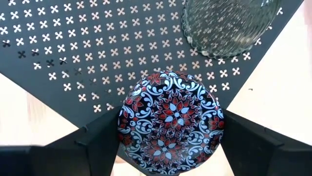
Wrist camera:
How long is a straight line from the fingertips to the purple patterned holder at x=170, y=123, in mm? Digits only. 24
